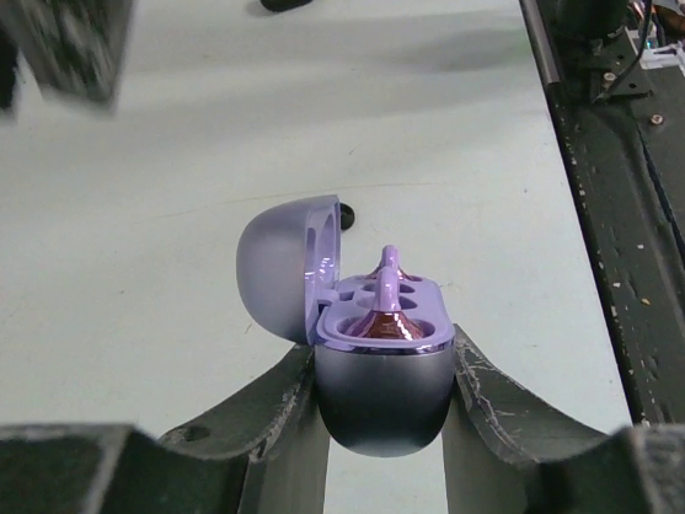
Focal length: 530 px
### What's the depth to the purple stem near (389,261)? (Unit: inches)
4.3 in

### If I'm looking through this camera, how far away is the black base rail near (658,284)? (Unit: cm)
33.6 cm

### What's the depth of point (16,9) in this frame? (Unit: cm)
9.6 cm

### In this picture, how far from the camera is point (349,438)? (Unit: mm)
100 mm

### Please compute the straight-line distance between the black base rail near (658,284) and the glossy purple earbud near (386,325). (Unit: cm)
31.6 cm

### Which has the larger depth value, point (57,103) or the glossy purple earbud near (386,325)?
point (57,103)

